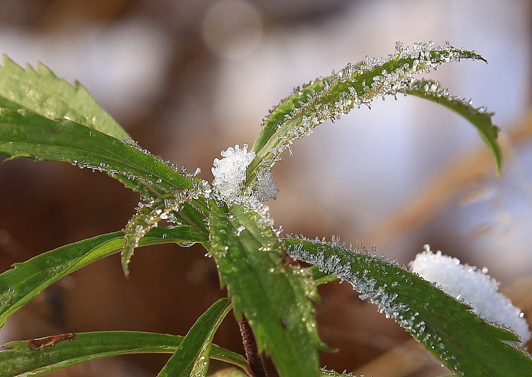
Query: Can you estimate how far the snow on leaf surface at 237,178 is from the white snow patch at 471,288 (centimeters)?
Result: 4.2 centimeters
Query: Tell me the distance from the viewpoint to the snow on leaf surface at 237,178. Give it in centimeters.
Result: 9.7 centimeters
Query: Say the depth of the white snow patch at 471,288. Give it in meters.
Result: 0.110 meters
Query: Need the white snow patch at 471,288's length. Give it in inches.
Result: 0.8 inches
